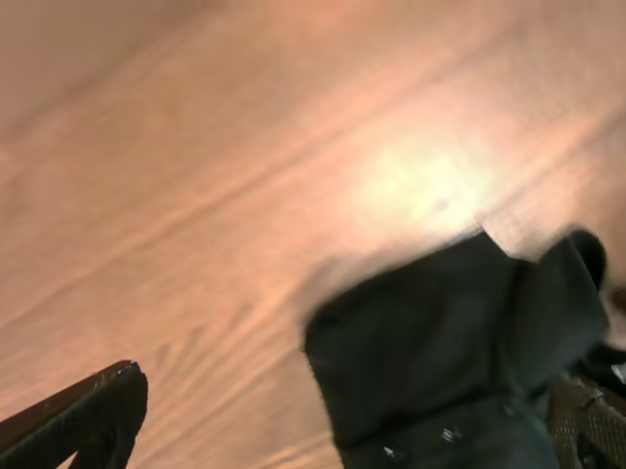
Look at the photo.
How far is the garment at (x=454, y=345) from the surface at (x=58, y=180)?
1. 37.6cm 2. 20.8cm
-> 1
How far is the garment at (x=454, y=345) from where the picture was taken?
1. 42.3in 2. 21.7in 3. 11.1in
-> 3
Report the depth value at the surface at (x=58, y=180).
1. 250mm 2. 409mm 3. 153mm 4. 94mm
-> 2
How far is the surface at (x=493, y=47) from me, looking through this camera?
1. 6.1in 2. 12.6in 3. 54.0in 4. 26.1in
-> 2
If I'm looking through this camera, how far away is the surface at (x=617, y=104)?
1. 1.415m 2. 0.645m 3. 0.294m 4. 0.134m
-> 3
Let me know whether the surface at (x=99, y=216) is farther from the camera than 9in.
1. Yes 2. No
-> 1
